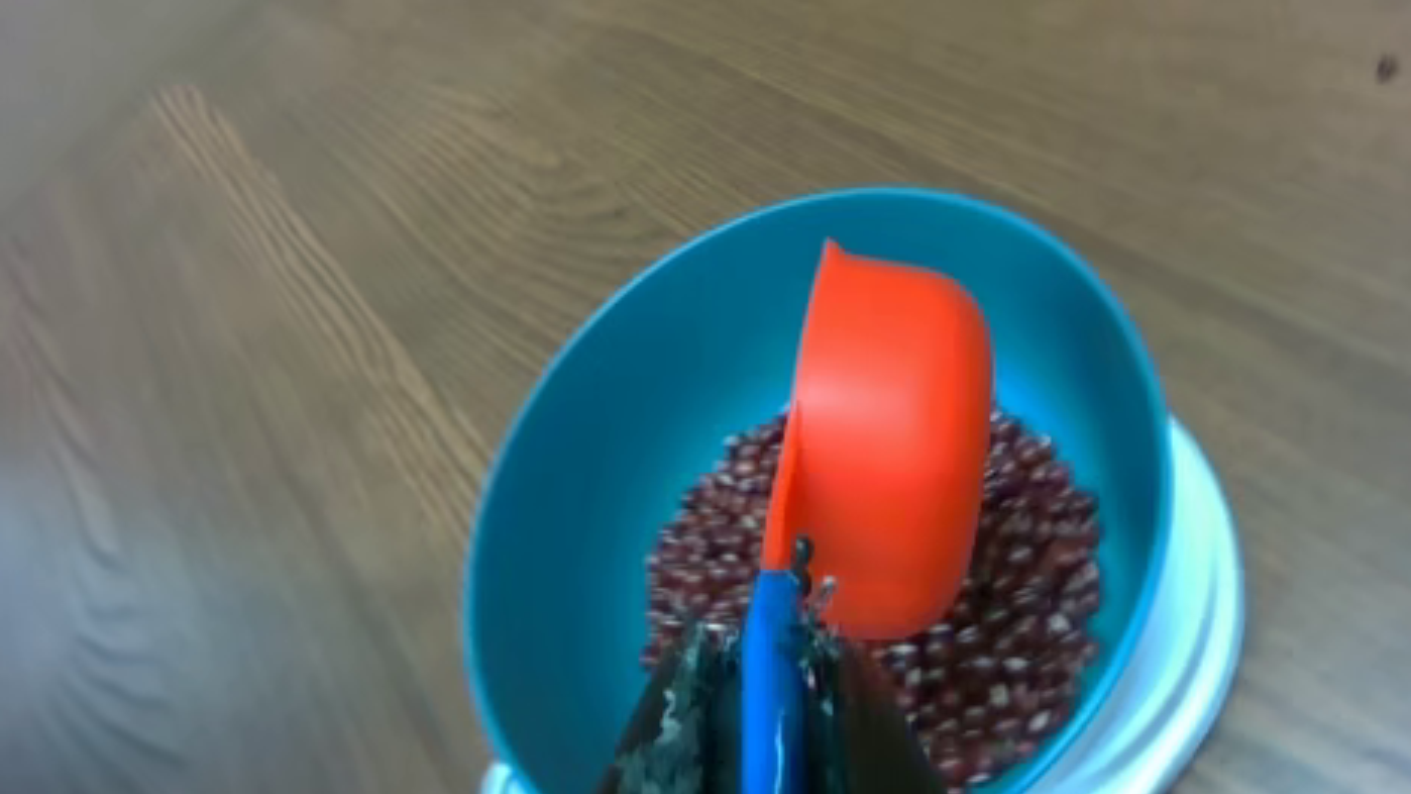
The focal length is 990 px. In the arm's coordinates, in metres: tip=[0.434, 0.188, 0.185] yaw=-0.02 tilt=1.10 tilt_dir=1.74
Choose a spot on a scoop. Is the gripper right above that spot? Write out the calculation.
Scoop: at (894, 450)
Going straight down, the gripper lands at: (798, 696)
Offset right in the image ~ 0.004 m
Offset up in the image ~ 0.040 m
Image right, in the arm's axes = (cos(yaw), sin(yaw)) = (cos(-0.02), sin(-0.02)) = (1.000, -0.020)
Image up, in the arm's axes = (-sin(yaw), cos(yaw)) = (0.020, 1.000)
Move = offset right * image right + offset up * image up = 0.004 * (1.000, -0.020) + 0.040 * (0.020, 1.000) = (0.005, 0.040) m
Goal = tip + move = (0.434, 0.188) + (0.005, 0.040) = (0.439, 0.228) m
Distance to move = sqrt(0.005**2 + 0.040**2) = 0.040 m
Lined up (within 0.02 m)? 0.040 >= 0.02, so no
